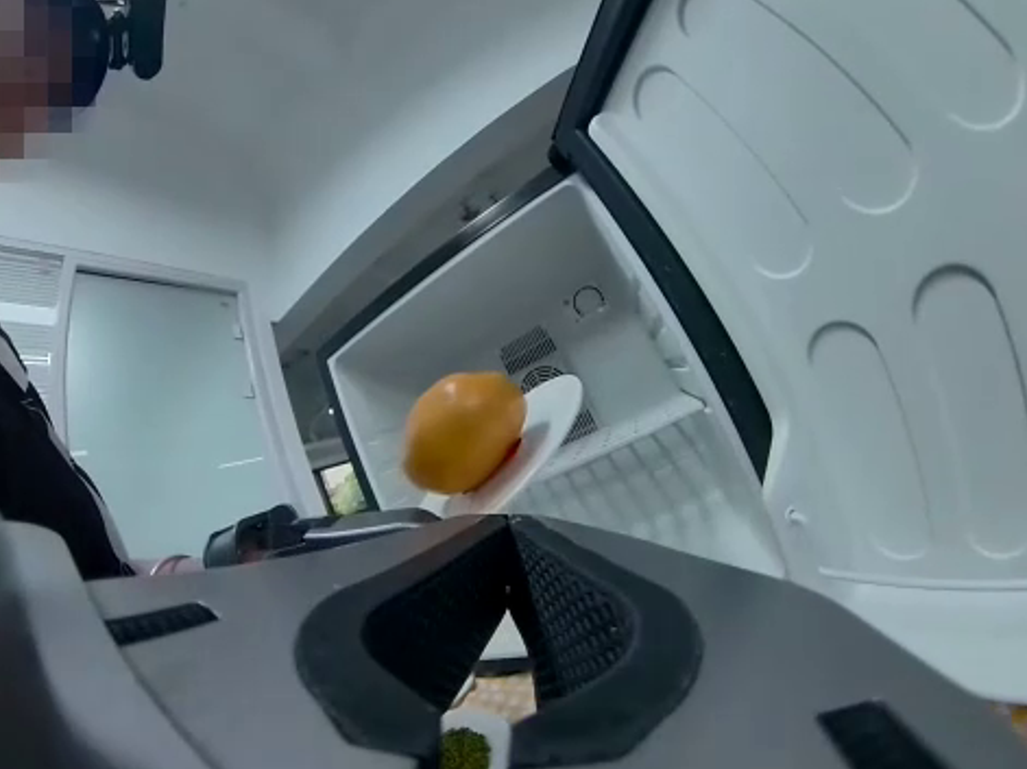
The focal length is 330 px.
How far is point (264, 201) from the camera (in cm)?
189.4
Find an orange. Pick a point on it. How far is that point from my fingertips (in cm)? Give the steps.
Where the fingertips would meet: at (486, 513), depth ≈ 10.7 cm
Orange: at (465, 425), depth ≈ 17.3 cm
Forward = object depth − fingertip depth = 17.3 − 10.7 = 6.6 cm
Right of the fingertips ≈ -1.5 cm
Down from the fingertips ≈ -1.7 cm
Distance = √(forward² + right² + down²) = √(6.6² + (-1.5)² + (-1.7)²) = 7.0 cm
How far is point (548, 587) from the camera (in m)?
0.081
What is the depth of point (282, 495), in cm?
132.1
